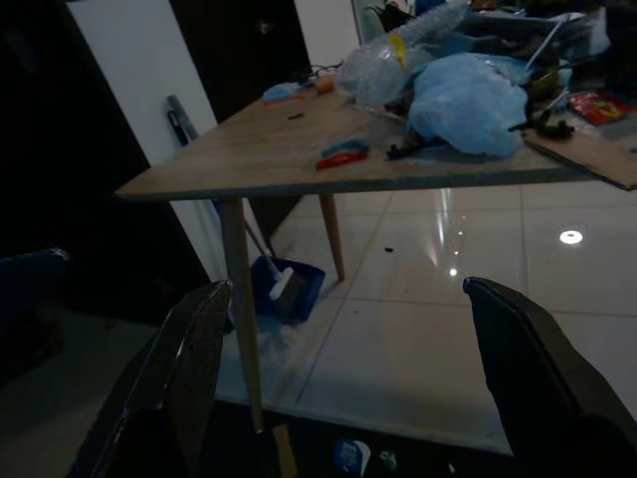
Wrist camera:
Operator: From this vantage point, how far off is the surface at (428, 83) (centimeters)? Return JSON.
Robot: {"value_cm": 47.1}
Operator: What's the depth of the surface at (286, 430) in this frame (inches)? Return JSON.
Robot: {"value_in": 40.2}
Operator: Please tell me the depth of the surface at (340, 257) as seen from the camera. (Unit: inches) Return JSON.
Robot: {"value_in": 54.5}
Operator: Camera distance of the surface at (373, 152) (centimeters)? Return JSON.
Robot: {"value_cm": 54.2}
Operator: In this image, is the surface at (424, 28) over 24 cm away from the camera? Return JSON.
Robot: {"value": true}
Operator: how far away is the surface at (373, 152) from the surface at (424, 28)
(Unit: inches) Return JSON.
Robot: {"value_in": 6.6}
